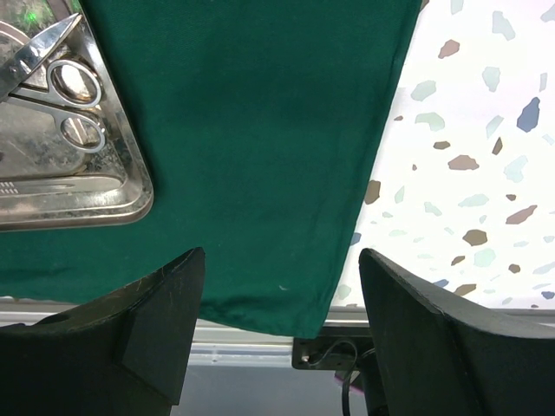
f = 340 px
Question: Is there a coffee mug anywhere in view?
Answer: No, no mug in view.

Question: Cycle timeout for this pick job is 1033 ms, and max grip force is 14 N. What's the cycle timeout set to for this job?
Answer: The cycle timeout is 1033 ms.

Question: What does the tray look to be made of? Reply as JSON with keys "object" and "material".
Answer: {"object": "tray", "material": "metal"}

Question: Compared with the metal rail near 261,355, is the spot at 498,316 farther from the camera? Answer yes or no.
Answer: no

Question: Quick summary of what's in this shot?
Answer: Two black gripper fingers over a green cloth on a speckled white surface, with a shiny tray of ringed-handle instruments at the upper left and a rail along the bottom.

